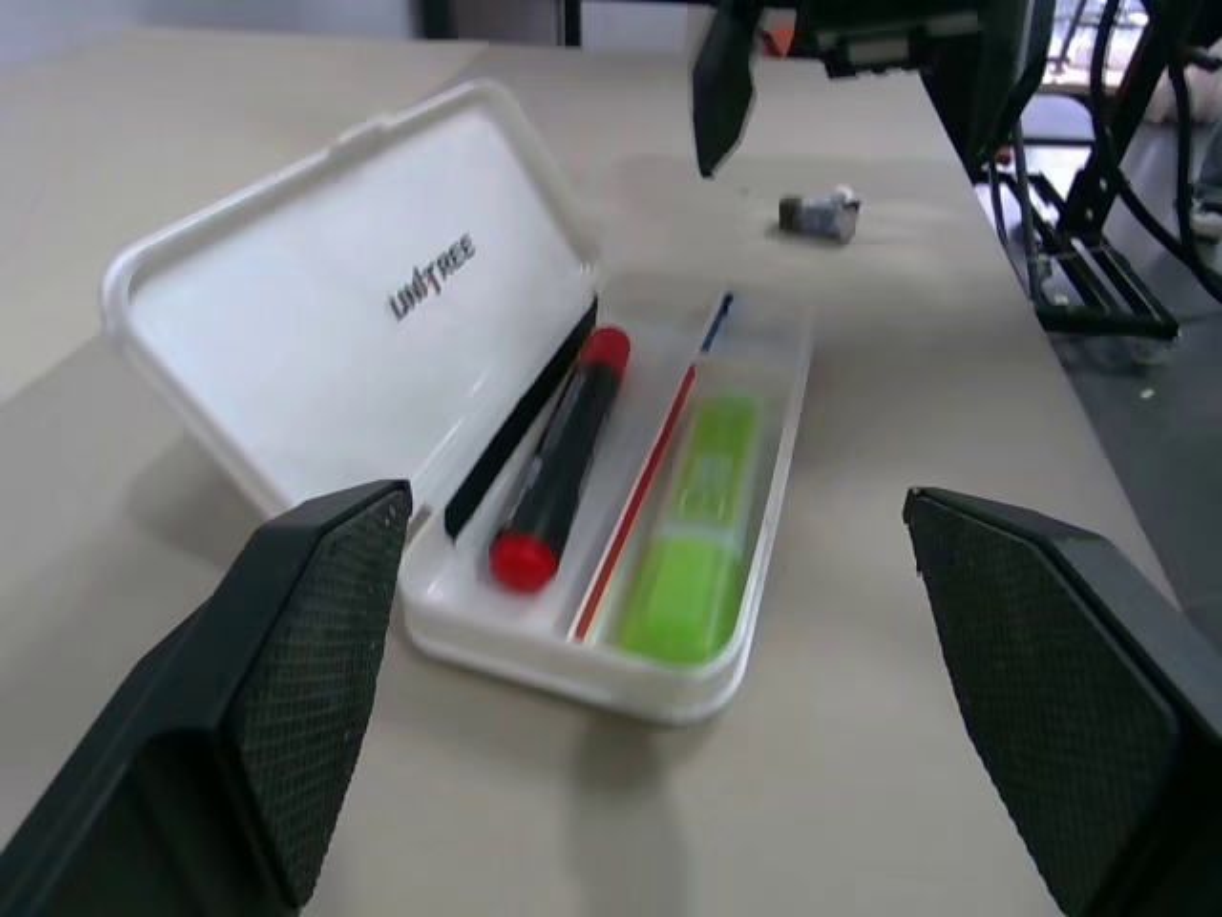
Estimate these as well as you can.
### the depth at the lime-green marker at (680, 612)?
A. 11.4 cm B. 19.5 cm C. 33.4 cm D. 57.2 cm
B

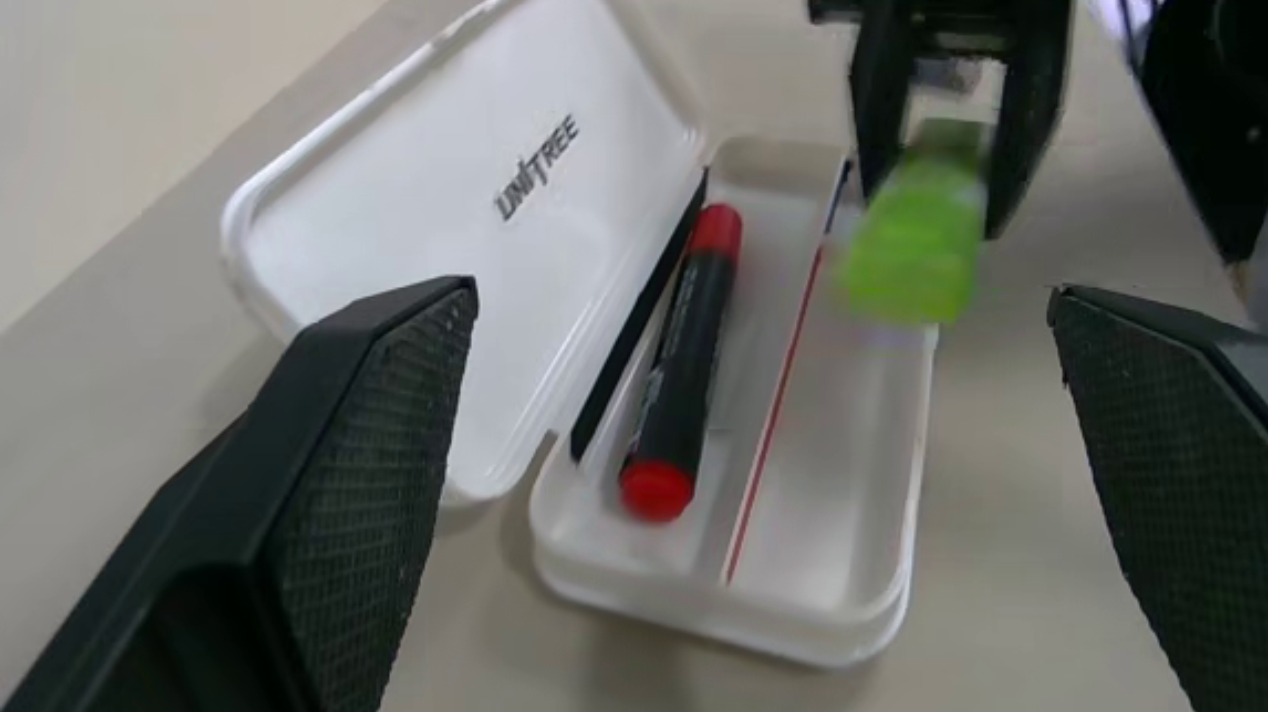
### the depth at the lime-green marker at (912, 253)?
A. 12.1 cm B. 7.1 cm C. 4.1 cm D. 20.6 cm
D

